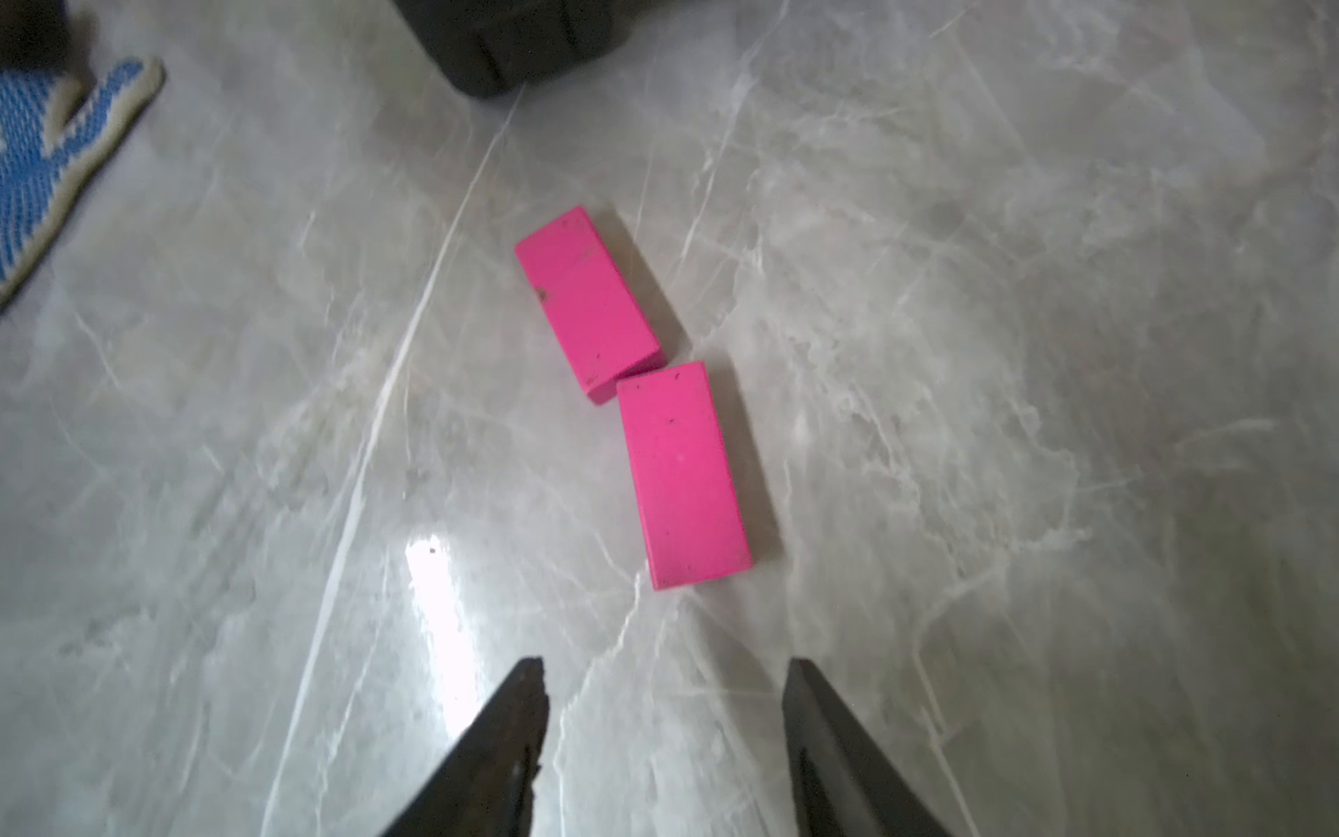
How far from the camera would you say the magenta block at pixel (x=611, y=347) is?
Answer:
0.151 meters.
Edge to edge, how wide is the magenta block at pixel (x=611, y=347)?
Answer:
Around 0.028 meters, I'd say.
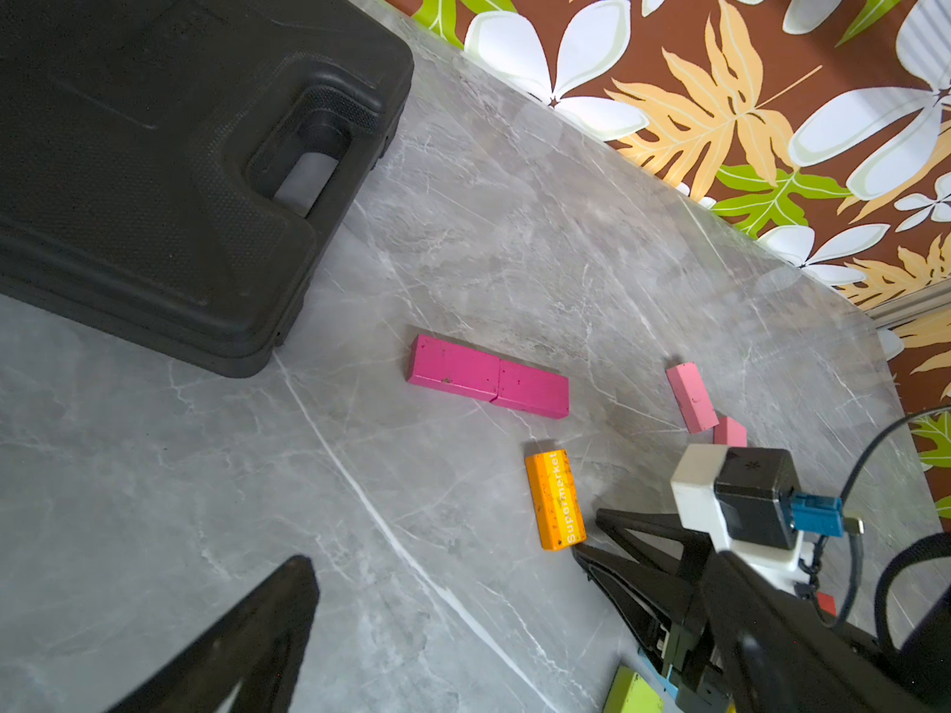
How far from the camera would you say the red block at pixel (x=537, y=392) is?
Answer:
0.290 meters.
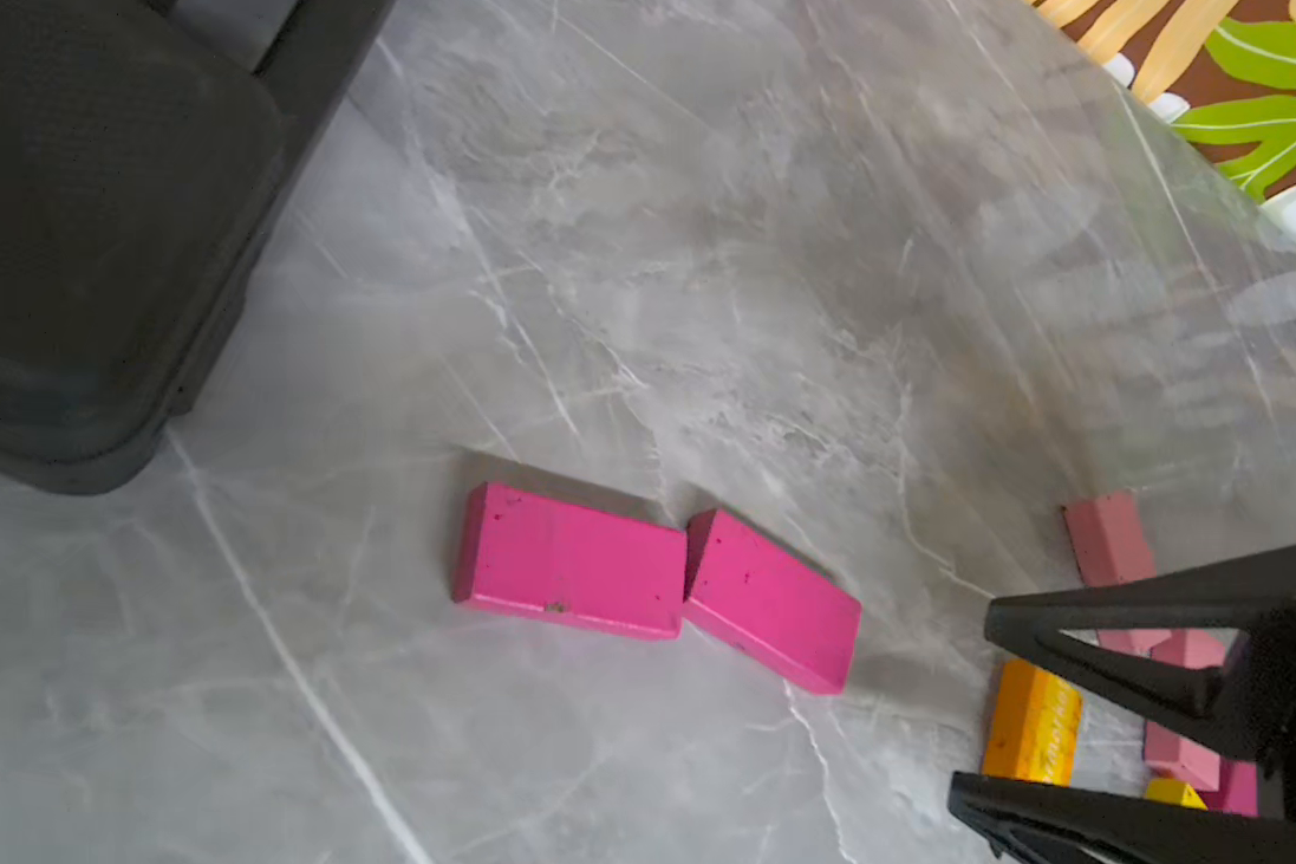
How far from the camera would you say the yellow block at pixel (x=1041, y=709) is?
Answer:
0.281 meters.
